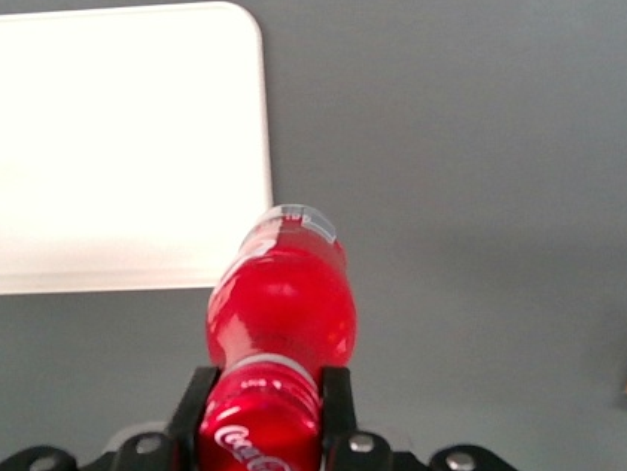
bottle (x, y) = (280,306)
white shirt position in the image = not in frame
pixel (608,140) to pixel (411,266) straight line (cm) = 21.8
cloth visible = no
